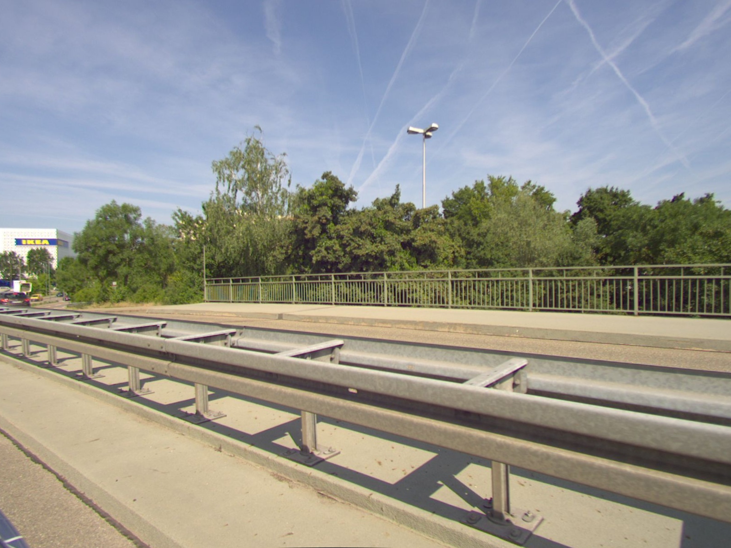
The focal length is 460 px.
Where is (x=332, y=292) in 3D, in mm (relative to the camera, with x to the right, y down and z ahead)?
(-1297, 711, 17669)

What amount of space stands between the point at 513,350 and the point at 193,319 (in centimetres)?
1204

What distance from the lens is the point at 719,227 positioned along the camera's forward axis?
30.3m

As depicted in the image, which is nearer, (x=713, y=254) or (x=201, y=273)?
(x=201, y=273)

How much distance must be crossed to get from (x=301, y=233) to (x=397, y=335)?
10019mm

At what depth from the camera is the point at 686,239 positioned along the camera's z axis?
117 ft

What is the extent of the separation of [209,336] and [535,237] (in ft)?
101

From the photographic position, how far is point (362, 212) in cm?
2051

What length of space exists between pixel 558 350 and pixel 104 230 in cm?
3118

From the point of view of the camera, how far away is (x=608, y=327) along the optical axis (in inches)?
375

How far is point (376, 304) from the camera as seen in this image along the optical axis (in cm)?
1630

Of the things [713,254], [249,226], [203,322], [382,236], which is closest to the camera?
[203,322]

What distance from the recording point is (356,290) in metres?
17.6

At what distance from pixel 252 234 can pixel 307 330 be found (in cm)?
955

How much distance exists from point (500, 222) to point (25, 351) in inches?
1474

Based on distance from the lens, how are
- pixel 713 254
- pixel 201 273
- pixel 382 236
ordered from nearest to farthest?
pixel 382 236 < pixel 201 273 < pixel 713 254

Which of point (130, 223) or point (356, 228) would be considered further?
point (130, 223)

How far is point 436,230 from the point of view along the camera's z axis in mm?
18681

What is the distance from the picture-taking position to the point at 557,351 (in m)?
8.17

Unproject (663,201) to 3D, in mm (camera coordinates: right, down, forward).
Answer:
(25960, -6163, 41551)

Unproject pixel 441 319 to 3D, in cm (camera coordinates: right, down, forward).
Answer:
(192, 114, 1172)

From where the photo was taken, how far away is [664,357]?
7.43 meters

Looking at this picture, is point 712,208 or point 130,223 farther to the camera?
point 712,208
